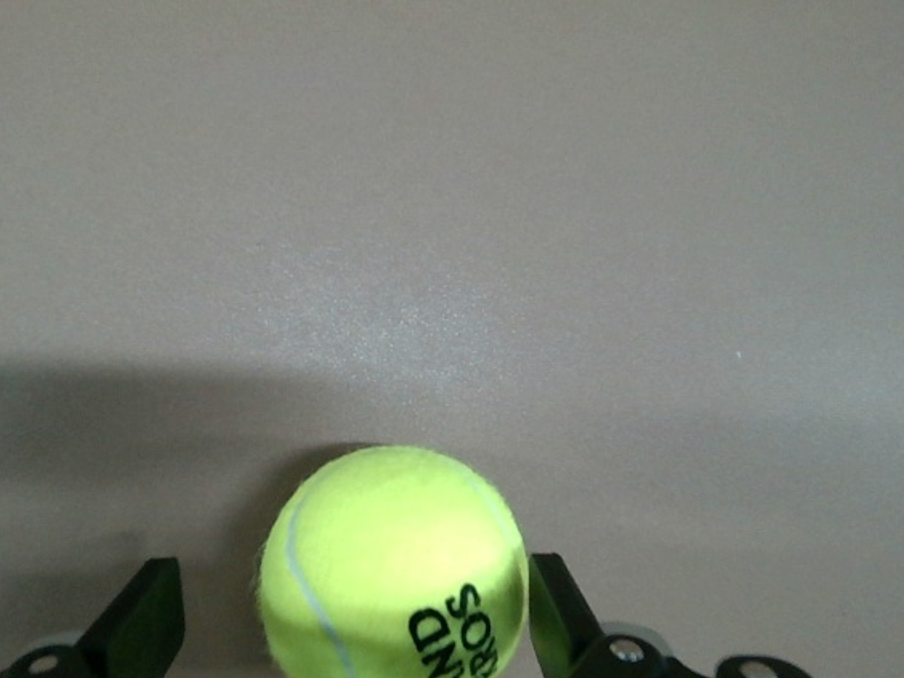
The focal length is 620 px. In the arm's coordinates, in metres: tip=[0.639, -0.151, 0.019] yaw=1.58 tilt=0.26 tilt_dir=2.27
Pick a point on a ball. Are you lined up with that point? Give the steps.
Ball: pixel (395, 600)
Where the gripper would land: (356, 587)
Offset right in the picture: about 0.002 m
Offset up in the picture: about 0.009 m (measured in the arm's xy plane; from this camera angle, the point appears below the landing spot)
Picture right, in the arm's axes = (cos(yaw), sin(yaw)) = (cos(1.58), sin(1.58)) = (-0.009, 1.000)
Picture up, in the arm's axes = (-sin(yaw), cos(yaw)) = (-1.000, -0.009)
Move = offset right * picture right + offset up * picture up = 0.002 * (-0.009, 1.000) + 0.009 * (-1.000, -0.009) = (-0.009, 0.002) m
Goal = tip + move = (0.639, -0.151) + (-0.009, 0.002) = (0.630, -0.149) m
Distance to move = sqrt((-0.009)^2 + 0.002^2) = 0.009 m
Lined up (within 0.02 m)? 0.009 < 0.02, so yes
